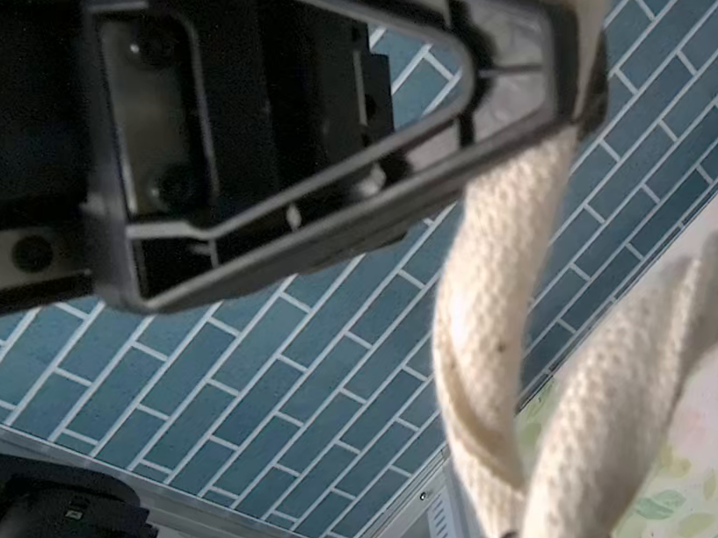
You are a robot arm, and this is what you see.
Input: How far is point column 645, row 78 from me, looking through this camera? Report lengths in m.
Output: 0.596 metres
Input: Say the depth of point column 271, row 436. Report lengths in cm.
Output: 78.1 centimetres
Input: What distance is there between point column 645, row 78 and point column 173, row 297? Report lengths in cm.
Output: 63.1 centimetres
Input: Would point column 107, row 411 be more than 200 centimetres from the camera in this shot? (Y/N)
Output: N
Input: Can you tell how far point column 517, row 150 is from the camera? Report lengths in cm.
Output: 7.5 centimetres
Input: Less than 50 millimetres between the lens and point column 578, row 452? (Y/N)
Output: N
